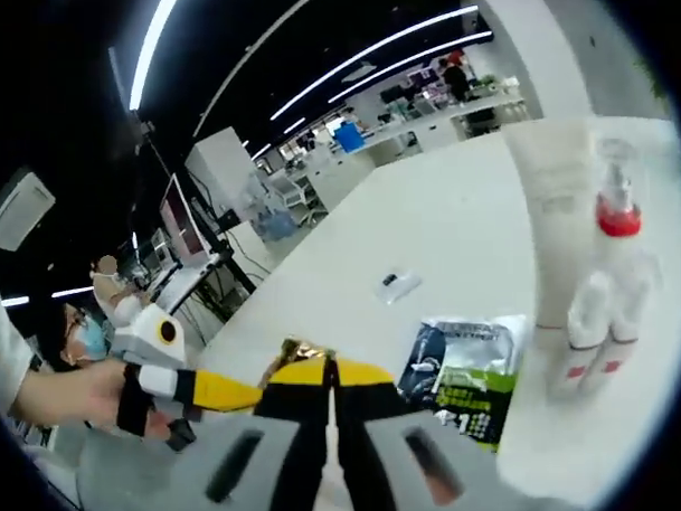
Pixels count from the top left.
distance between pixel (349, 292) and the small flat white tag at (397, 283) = 3 inches
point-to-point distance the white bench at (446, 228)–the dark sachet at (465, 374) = 11 inches
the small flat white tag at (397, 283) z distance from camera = 13 inches
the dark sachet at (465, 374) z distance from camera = 7 inches
